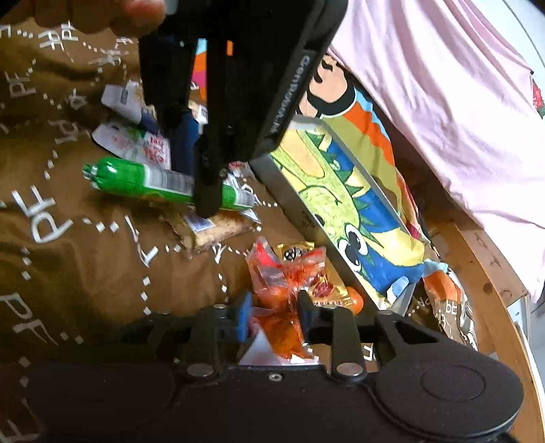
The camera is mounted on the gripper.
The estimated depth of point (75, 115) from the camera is five inches.
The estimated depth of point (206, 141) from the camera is four inches.
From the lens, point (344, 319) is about three inches away.
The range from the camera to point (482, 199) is twenty-one inches.
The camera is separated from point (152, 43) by four inches.
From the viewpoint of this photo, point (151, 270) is five inches away.
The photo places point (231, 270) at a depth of eight inches.
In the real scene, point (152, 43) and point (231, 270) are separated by seven inches, point to point.
